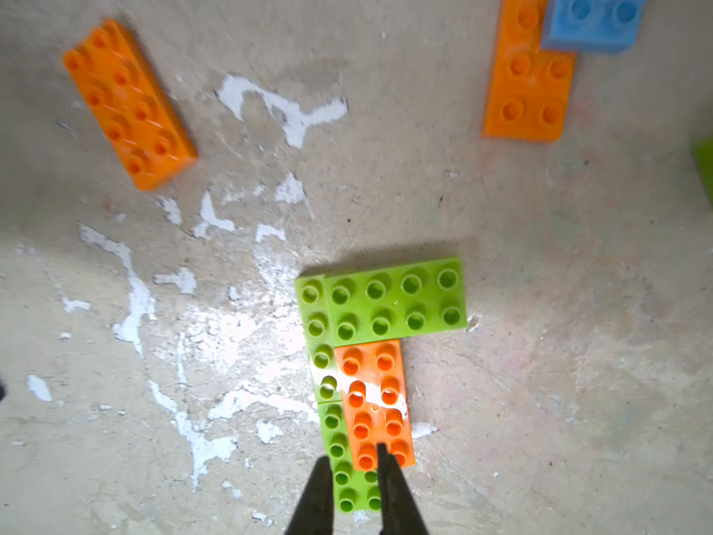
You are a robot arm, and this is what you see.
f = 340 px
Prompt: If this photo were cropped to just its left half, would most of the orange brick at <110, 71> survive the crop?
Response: Yes

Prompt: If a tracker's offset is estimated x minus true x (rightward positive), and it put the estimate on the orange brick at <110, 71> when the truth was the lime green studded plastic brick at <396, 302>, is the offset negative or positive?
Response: Negative

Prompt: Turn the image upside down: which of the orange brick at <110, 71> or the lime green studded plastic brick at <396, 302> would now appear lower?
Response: The orange brick

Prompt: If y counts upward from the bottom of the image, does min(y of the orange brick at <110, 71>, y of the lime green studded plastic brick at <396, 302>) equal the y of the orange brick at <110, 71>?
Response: No

